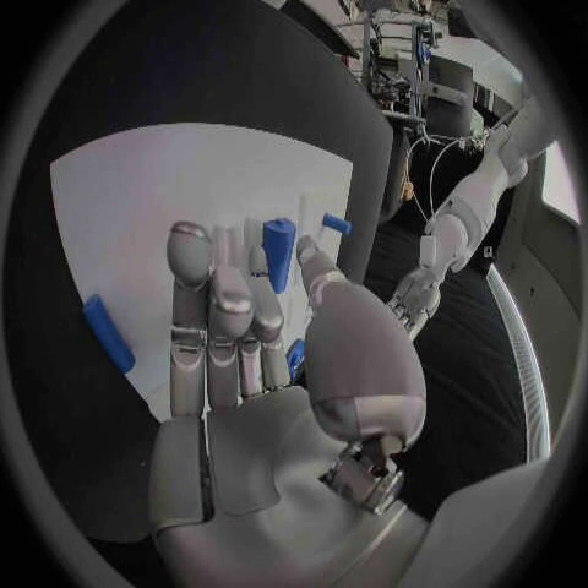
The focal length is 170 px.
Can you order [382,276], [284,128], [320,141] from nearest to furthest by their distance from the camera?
[284,128]
[320,141]
[382,276]

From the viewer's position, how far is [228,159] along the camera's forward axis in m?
0.12

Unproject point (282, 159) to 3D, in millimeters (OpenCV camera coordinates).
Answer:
(-10, -118, 160)

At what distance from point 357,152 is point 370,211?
0.24 meters

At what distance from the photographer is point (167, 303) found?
117mm

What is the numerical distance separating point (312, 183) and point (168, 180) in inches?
7.15

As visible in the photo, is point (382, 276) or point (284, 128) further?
point (382, 276)

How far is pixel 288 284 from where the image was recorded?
0.25 m

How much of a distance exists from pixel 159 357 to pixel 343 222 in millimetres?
269

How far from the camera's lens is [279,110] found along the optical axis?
0.13 meters

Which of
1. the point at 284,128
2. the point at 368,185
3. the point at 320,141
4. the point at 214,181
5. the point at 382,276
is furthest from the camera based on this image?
the point at 382,276

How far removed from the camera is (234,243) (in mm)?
152

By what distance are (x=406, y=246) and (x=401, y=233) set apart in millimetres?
398

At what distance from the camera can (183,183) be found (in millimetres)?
97

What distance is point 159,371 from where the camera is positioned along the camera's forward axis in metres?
0.12

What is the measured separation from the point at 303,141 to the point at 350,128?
153 millimetres

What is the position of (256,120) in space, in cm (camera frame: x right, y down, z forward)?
(-3.3, -13.1, 12.2)

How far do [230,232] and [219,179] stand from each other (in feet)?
0.13

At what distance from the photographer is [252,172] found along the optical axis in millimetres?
140

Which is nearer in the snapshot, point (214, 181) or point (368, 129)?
point (214, 181)

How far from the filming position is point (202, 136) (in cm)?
9.4

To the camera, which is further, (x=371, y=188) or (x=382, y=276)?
(x=382, y=276)

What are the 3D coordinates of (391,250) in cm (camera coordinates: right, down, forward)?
(121.5, -40.2, 174.4)
